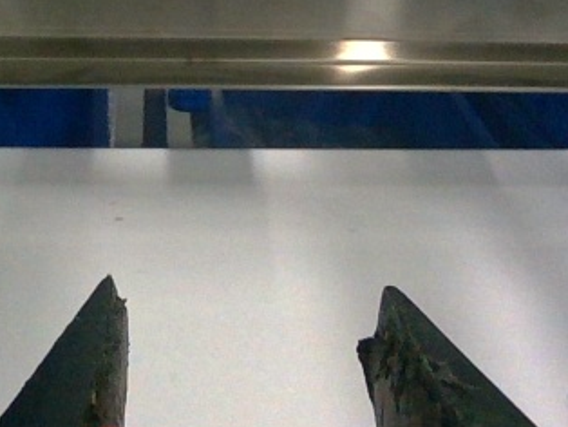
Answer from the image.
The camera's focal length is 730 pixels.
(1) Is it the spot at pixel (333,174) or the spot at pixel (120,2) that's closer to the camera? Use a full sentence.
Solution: The spot at pixel (333,174) and the spot at pixel (120,2) differ in depth, and the closer of them is the spot at pixel (120,2).
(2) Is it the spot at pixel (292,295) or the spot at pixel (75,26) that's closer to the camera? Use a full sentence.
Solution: The spot at pixel (292,295) and the spot at pixel (75,26) differ in depth, and the closer of them is the spot at pixel (75,26).
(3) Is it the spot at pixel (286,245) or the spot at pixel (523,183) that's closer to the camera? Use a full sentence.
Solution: The spot at pixel (286,245) and the spot at pixel (523,183) differ in depth, and the closer of them is the spot at pixel (286,245).
